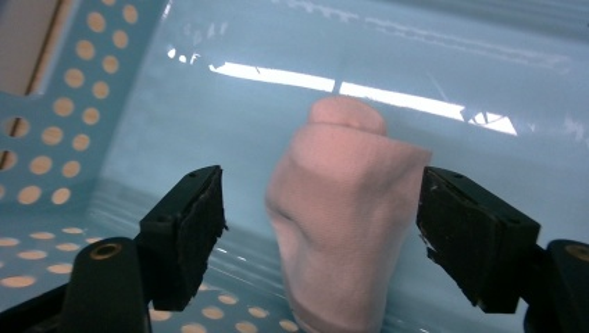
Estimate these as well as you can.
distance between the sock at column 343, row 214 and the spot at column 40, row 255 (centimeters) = 12.6
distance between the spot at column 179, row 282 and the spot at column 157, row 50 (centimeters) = 15.9
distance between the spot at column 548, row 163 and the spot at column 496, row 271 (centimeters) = 10.9
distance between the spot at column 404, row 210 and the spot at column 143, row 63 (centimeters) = 16.8
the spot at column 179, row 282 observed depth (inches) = 2.7
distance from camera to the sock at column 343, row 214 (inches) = 4.3
